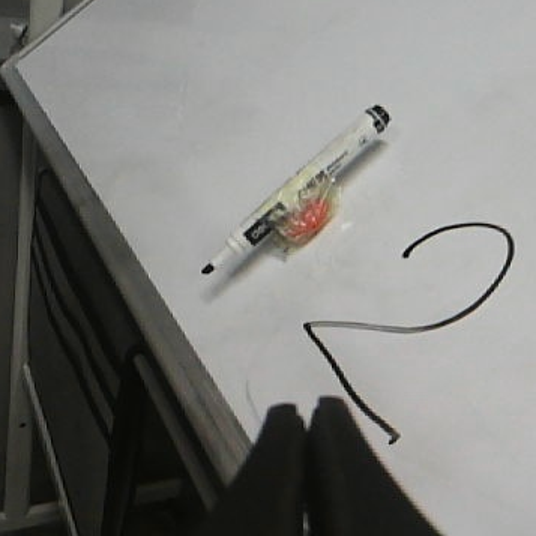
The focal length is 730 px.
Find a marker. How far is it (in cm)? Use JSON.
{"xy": [343, 150], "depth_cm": 41.5}
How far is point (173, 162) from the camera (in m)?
0.53
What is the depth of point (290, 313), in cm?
38.5
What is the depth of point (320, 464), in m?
0.09
